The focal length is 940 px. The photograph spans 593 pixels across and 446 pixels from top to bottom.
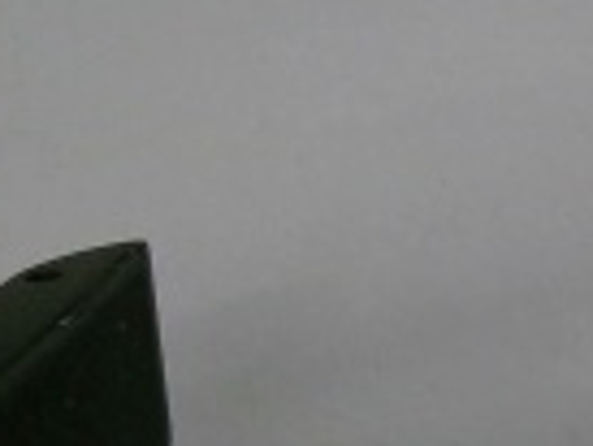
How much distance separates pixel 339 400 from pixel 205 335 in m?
0.021

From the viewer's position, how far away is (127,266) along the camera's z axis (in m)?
0.088

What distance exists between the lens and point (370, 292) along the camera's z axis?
0.464 ft

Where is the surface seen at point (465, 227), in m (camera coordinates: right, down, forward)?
(0.027, 0.001, 0.148)

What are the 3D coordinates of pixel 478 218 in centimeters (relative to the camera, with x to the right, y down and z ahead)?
(2.9, -0.1, 14.8)

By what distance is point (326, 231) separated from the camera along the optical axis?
5.83 inches

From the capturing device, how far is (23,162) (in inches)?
6.16

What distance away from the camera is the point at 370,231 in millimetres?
148

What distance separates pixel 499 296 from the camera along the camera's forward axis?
14.0cm

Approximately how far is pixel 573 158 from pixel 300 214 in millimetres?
47

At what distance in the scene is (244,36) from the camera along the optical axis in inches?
6.74

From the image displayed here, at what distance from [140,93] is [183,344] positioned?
0.047 m

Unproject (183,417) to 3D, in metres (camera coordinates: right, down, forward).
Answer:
(-0.014, 0.026, 0.132)

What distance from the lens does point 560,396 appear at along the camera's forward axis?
0.131 m

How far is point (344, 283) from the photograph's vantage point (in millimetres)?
143
